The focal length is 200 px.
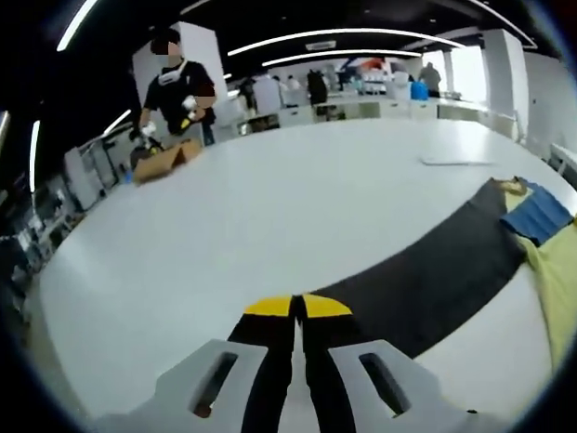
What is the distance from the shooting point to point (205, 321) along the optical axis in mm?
183

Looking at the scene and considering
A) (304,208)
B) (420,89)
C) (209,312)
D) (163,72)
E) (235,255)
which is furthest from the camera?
(420,89)

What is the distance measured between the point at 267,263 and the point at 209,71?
278.6cm

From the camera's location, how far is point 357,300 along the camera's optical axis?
0.17m

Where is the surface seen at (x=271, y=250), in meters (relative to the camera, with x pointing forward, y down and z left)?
(0.258, 0.045, 0.022)

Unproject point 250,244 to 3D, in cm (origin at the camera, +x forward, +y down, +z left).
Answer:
(27.6, 4.0, 5.4)

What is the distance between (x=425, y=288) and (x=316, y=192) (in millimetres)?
247

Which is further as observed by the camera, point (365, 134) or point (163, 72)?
point (163, 72)

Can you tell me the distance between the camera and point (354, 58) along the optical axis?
4067 millimetres

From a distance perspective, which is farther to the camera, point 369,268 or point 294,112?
point 294,112

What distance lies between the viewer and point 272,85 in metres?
1.77

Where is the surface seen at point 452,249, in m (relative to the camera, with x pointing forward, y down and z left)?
(0.176, 0.042, -0.197)

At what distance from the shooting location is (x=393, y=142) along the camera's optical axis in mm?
509

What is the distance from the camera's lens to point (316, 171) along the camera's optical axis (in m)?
0.43

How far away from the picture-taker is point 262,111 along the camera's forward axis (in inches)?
75.91

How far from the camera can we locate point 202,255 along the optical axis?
277 mm

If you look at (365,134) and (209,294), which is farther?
(365,134)

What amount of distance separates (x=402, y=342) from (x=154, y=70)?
2.33m

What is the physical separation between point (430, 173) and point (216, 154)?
843 millimetres

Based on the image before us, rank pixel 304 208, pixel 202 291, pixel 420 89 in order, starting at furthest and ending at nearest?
1. pixel 420 89
2. pixel 304 208
3. pixel 202 291

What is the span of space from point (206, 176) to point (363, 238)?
53.5 centimetres

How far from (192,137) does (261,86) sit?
1228 mm

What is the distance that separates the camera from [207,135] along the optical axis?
3.670 ft
